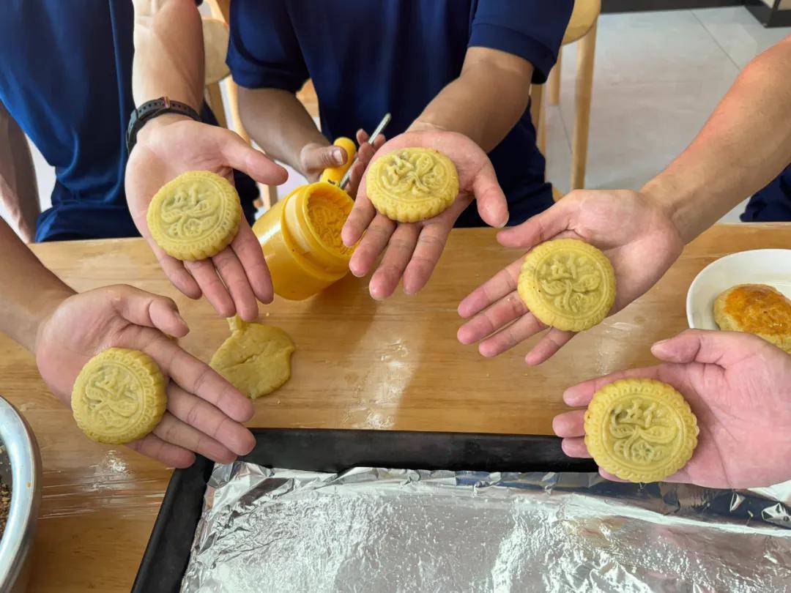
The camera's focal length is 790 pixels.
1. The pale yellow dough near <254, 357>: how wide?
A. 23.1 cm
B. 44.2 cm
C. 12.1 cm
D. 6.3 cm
D
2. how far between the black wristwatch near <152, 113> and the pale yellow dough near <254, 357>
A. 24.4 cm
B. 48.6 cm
A
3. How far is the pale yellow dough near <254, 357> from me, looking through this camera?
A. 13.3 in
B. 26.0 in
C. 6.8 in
B
